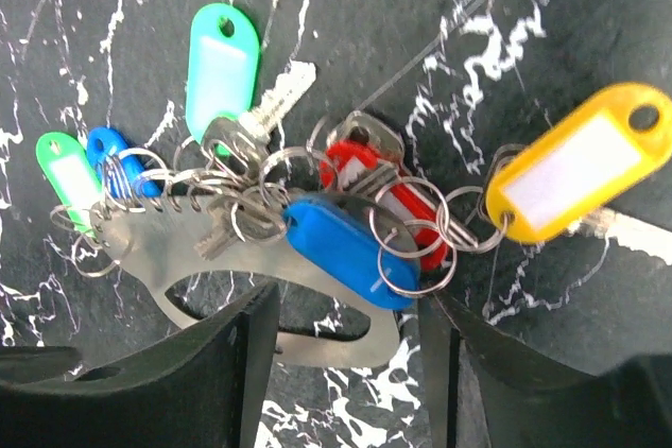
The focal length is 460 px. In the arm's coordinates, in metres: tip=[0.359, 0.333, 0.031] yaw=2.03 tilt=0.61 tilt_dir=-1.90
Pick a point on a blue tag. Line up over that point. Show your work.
Blue tag: at (330, 239)
Spot straight below the gripper: (347, 289)
Offset right in the image ~ -0.005 m
Offset up in the image ~ 0.018 m
Image right, in the arm's axes = (cos(yaw), sin(yaw)) = (cos(2.03), sin(2.03)) = (-0.443, 0.896)
Image up, in the arm's axes = (-sin(yaw), cos(yaw)) = (-0.896, -0.443)
Move = offset right * image right + offset up * image up = -0.005 * (-0.443, 0.896) + 0.018 * (-0.896, -0.443) = (-0.014, -0.012) m
Goal = tip + move = (0.359, 0.333) + (-0.014, -0.012) = (0.345, 0.321) m
Length of the move = sqrt((-0.014)**2 + (-0.012)**2) = 0.018 m
Lined up before moving (within 0.02 m)? 0.018 < 0.02, so yes
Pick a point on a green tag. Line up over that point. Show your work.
Green tag: at (224, 51)
Spot straight below the gripper: (347, 289)
Offset right in the image ~ -0.042 m
Offset up in the image ~ 0.070 m
Image right, in the arm's axes = (cos(yaw), sin(yaw)) = (cos(2.03), sin(2.03)) = (-0.443, 0.896)
Image up, in the arm's axes = (-sin(yaw), cos(yaw)) = (-0.896, -0.443)
Move = offset right * image right + offset up * image up = -0.042 * (-0.443, 0.896) + 0.070 * (-0.896, -0.443) = (-0.044, -0.069) m
Goal = tip + move = (0.359, 0.333) + (-0.044, -0.069) = (0.315, 0.264) m
Length of the move = sqrt((-0.044)**2 + (-0.069)**2) = 0.082 m
Lined up before moving (within 0.02 m)? 0.082 >= 0.02, so no
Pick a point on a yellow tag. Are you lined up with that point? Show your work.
Yellow tag: at (592, 157)
Spot straight below the gripper: (347, 289)
Offset right in the image ~ 0.063 m
Offset up in the image ~ 0.051 m
Image right, in the arm's axes = (cos(yaw), sin(yaw)) = (cos(2.03), sin(2.03)) = (-0.443, 0.896)
Image up, in the arm's axes = (-sin(yaw), cos(yaw)) = (-0.896, -0.443)
Move = offset right * image right + offset up * image up = 0.063 * (-0.443, 0.896) + 0.051 * (-0.896, -0.443) = (-0.074, 0.034) m
Goal = tip + move = (0.359, 0.333) + (-0.074, 0.034) = (0.285, 0.367) m
Length of the move = sqrt((-0.074)**2 + 0.034**2) = 0.081 m
Lined up (within 0.02 m)? 0.081 >= 0.02, so no
